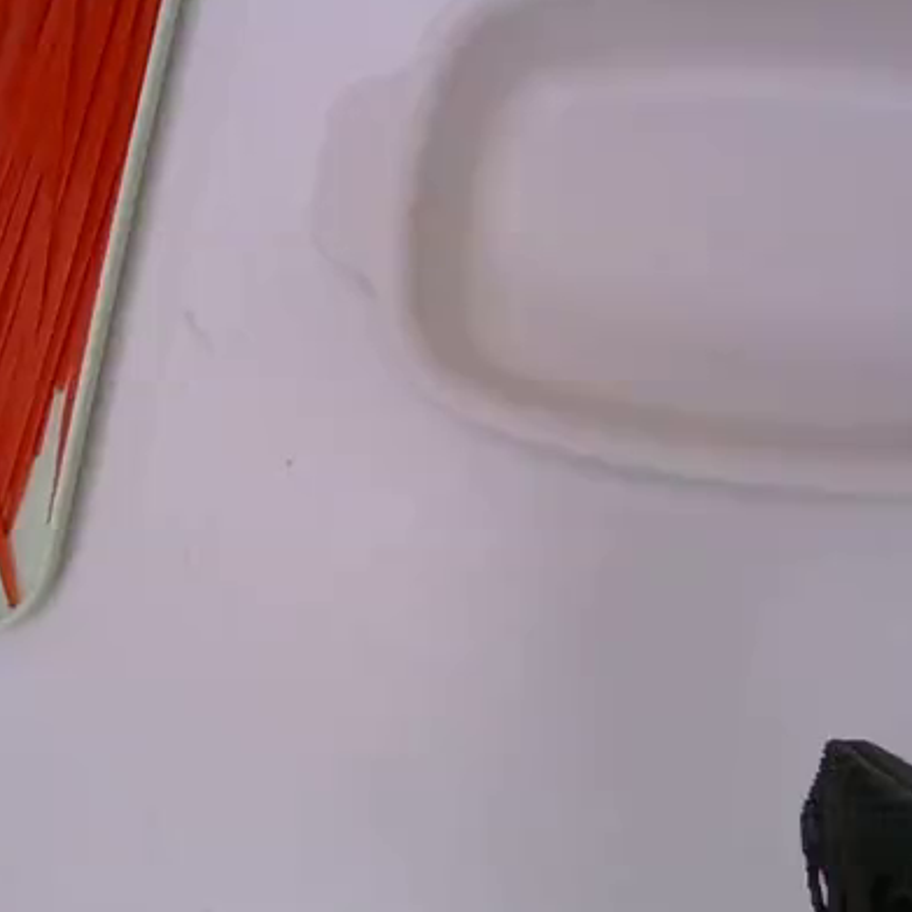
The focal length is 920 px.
The Euclidean distance from the gripper fingertips to the white dish at (x=761, y=222) is 24.4 cm.
